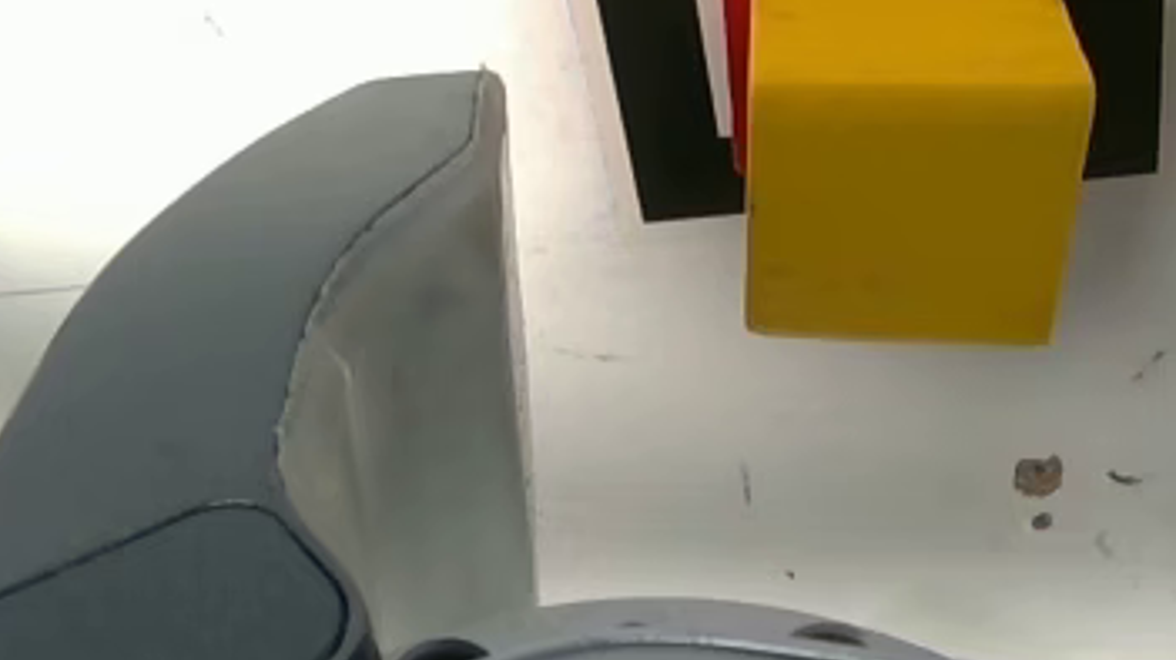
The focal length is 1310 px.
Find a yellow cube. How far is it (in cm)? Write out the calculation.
Pixel: (919, 78)
Endpoints: (752, 142), (1084, 151)
Size in pixels = √((1084 − 752)² + (151 − 142)²) = 332 px
Real size ≈ 3.9 cm
Distance from the camera = focal length × real size ÷ size in pixels = 1310 × 3.9 ÷ 332 = 15.4 cm
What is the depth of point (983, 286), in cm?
16.9
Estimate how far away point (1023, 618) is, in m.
0.314
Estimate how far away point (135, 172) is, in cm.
28.6
